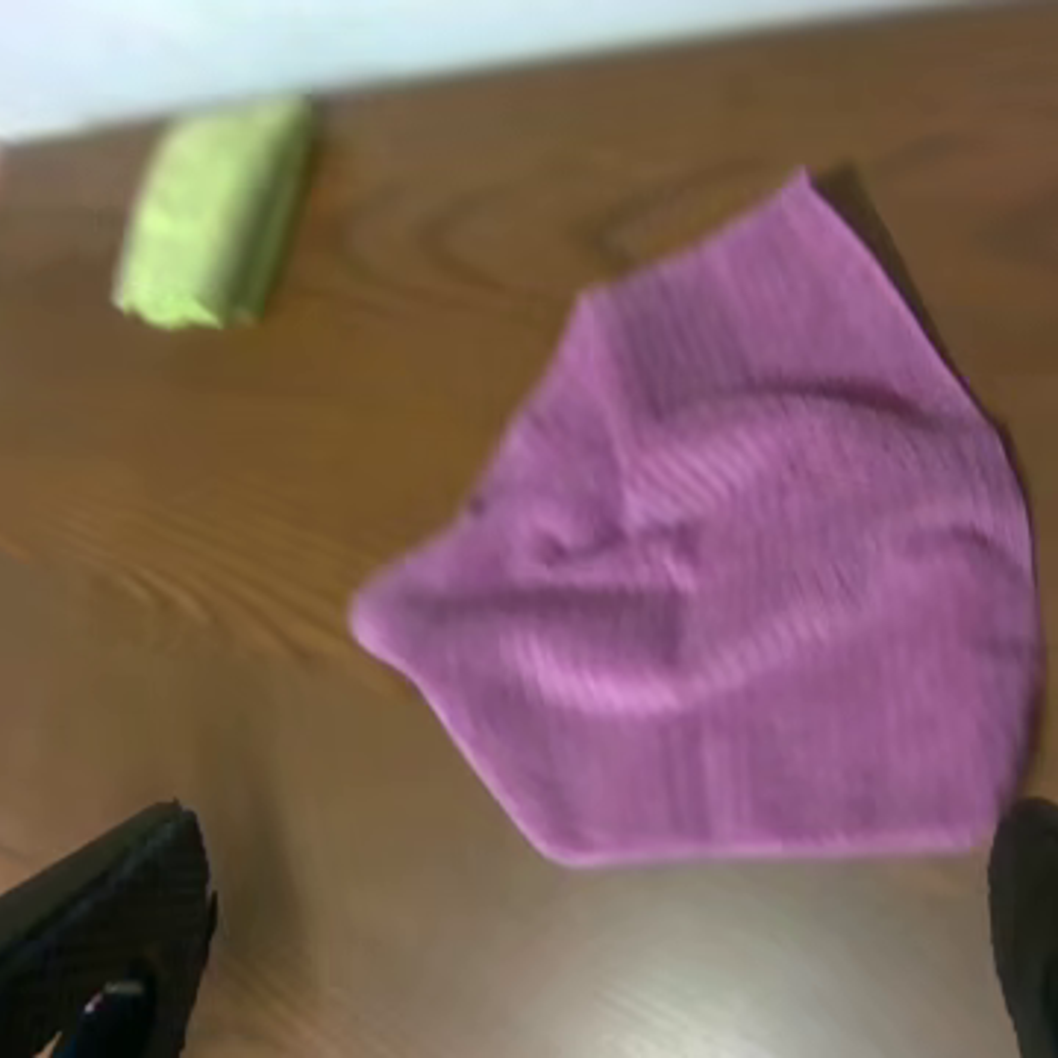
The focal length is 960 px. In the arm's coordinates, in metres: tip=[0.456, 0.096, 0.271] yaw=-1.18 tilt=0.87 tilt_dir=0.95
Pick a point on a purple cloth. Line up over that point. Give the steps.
Purple cloth: at (706, 630)
Going straight down, the gripper lands at: (1023, 820)
Offset right in the image ≈ -0.114 m
Offset up in the image ≈ 0.074 m
Image right, in the arm's axes = (cos(yaw), sin(yaw)) = (cos(-1.18), sin(-1.18)) = (0.381, -0.925)
Image up, in the arm's axes = (-sin(yaw), cos(yaw)) = (0.925, 0.381)
Move = offset right × image right + offset up × image up = -0.114 × (0.381, -0.925) + 0.074 × (0.925, 0.381) = (0.025, 0.134) m
Target = tip + move = (0.456, 0.096) + (0.025, 0.134) = (0.481, 0.230) m
Distance to move = √(0.025² + 0.134²) = 0.136 m
Lined up already (within 0.02 m)? 0.136 ≥ 0.02, so no
